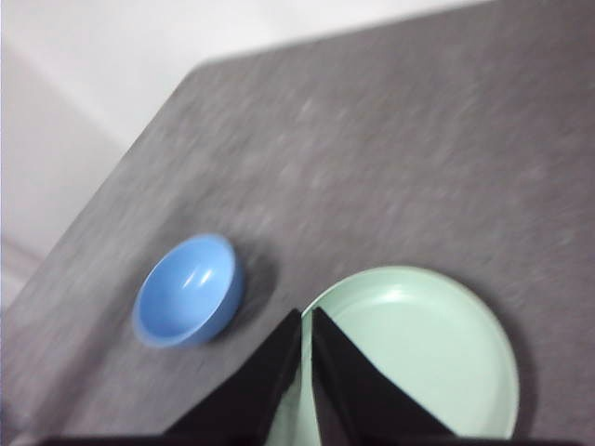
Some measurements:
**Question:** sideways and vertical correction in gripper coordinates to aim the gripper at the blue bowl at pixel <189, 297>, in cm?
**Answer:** left by 14.4 centimetres, down by 20.5 centimetres

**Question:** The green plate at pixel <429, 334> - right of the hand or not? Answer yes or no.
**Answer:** yes

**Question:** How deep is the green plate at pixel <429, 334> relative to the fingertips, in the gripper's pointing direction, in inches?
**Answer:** around 7.8 inches

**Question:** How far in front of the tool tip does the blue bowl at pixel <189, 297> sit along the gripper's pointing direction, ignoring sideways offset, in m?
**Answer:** around 0.349 metres

